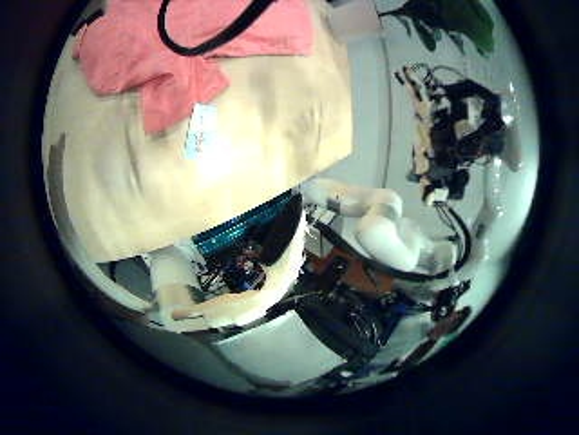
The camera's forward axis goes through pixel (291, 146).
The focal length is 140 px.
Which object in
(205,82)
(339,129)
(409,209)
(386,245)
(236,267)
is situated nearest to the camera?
(205,82)

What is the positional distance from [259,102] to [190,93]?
0.14m

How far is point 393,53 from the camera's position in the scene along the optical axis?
2.342ft

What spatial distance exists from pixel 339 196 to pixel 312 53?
0.45 m

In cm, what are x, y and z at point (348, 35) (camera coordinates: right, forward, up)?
(23.6, 44.2, 46.4)

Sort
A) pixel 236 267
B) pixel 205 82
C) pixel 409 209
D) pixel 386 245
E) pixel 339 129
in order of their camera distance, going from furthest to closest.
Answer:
pixel 409 209 → pixel 339 129 → pixel 236 267 → pixel 386 245 → pixel 205 82

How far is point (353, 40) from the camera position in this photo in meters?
0.47

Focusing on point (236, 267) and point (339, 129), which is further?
point (339, 129)

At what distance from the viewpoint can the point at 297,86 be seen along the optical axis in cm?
35.4

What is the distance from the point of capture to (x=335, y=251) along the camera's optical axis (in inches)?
46.93

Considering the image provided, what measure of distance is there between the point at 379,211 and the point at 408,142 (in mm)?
885

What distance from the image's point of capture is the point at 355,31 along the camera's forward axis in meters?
0.41

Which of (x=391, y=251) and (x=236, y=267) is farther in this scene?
(x=236, y=267)

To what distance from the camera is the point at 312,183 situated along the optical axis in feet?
1.43

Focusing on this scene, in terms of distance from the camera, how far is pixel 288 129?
1.140 ft

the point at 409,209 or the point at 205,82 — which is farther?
the point at 409,209

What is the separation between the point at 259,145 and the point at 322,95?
294 millimetres

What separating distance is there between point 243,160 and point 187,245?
0.24 m

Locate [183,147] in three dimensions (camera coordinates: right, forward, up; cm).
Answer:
(-17.3, 18.3, -0.1)

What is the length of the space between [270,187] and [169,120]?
0.25 metres

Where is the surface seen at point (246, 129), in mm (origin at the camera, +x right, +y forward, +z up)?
(-89, 265, 34)

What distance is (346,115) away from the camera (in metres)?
0.60

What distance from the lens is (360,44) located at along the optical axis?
0.84 metres
